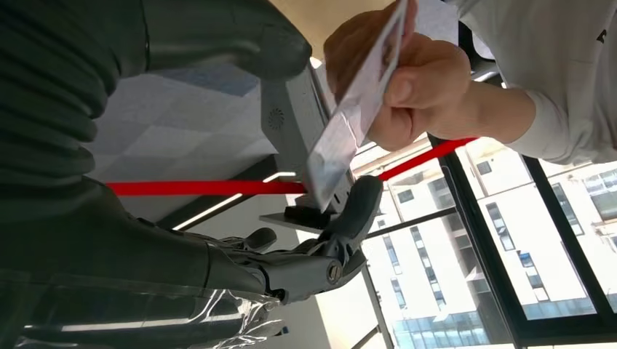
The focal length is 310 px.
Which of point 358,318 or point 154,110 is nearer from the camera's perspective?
point 154,110

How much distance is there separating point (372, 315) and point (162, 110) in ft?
10.874

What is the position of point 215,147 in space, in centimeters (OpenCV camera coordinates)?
(-84.4, -28.2, 285.7)

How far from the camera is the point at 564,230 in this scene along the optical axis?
2.851m

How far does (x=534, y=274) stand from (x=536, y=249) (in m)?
0.237

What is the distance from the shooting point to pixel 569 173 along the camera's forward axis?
9.650ft

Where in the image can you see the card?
[350, 123]

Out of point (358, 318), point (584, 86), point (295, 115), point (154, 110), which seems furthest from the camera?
point (358, 318)

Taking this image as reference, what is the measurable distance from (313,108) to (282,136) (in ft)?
0.740

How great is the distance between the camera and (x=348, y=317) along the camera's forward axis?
11.395 feet

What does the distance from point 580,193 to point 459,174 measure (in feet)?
3.424

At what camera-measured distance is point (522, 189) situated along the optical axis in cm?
311.4

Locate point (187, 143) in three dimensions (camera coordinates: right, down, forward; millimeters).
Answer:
(-994, -292, 2587)

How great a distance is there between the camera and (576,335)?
8.864 feet

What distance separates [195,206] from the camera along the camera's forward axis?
12.890ft

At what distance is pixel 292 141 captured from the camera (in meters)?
1.330

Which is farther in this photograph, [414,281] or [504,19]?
[414,281]

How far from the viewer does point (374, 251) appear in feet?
13.233
